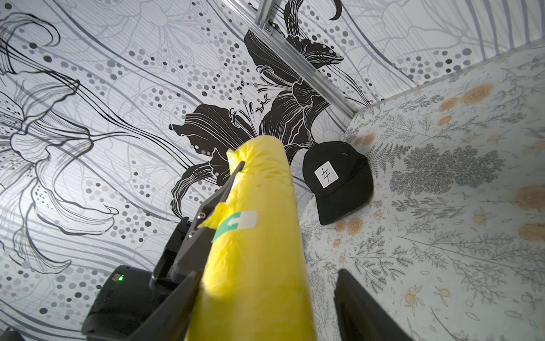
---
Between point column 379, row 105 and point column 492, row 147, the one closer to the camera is point column 492, row 147.
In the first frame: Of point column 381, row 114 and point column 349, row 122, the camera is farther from point column 349, row 122.
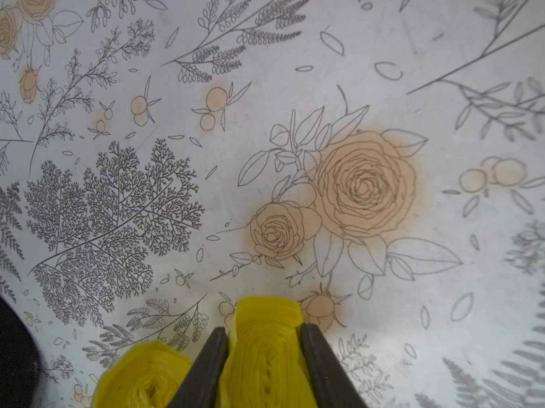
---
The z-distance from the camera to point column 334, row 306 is 10.4 centimeters.
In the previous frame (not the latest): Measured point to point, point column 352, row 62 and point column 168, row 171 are 61.2 centimeters apart.
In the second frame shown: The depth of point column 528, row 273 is 8.5 centimeters.
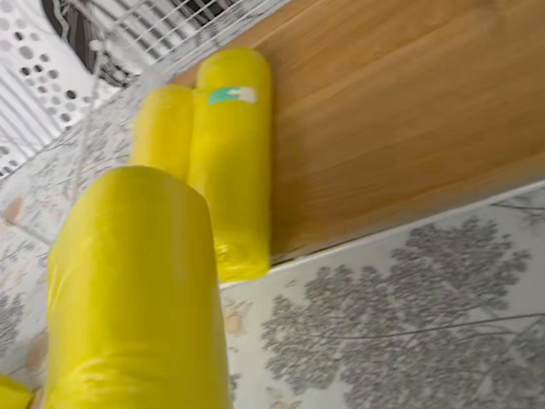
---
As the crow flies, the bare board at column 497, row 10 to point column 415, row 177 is 8.8 centimeters.
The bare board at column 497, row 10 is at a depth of 26.6 centimeters.
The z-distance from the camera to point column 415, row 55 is 28.0 centimeters.
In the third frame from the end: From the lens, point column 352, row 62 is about 55.3 centimeters away.
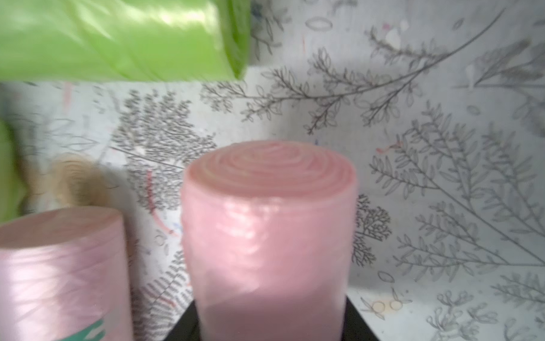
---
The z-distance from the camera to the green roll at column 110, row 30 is 5.9 centimeters.
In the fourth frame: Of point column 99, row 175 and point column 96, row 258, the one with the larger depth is point column 99, row 175.
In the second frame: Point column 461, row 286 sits 9.1 centimeters from the camera.
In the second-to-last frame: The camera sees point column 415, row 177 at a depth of 24.9 centimeters.
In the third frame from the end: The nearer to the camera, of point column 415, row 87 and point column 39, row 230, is point column 415, row 87.
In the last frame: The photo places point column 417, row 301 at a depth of 10.9 centimeters.
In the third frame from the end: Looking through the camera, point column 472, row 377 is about 9.3 centimeters away.
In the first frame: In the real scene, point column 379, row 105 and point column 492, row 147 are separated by 33.1 centimeters, point to point.
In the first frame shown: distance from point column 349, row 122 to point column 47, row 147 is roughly 88.4 centimeters
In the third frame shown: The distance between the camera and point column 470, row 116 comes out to 24.8 centimeters.
